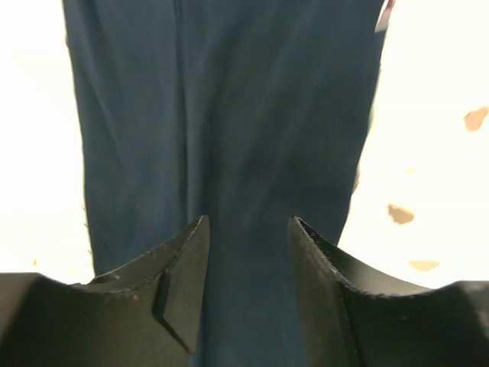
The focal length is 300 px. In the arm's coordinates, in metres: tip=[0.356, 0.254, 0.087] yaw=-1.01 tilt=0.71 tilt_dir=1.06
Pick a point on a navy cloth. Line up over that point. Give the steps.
Navy cloth: pixel (225, 108)
Where the gripper would land: (286, 189)
Offset right in the image ≈ -0.044 m
Offset up in the image ≈ 0.055 m
Image right, in the arm's axes = (cos(yaw), sin(yaw)) = (cos(-1.01), sin(-1.01)) = (0.532, -0.847)
Image up, in the arm's axes = (-sin(yaw), cos(yaw)) = (0.847, 0.532)
Move = offset right * image right + offset up * image up = -0.044 * (0.532, -0.847) + 0.055 * (0.847, 0.532) = (0.023, 0.067) m
Target = tip + move = (0.356, 0.254) + (0.023, 0.067) = (0.379, 0.321) m
Length of the move = sqrt(0.023^2 + 0.067^2) = 0.071 m
Lined up before the move (within 0.02 m)? 0.071 >= 0.02, so no
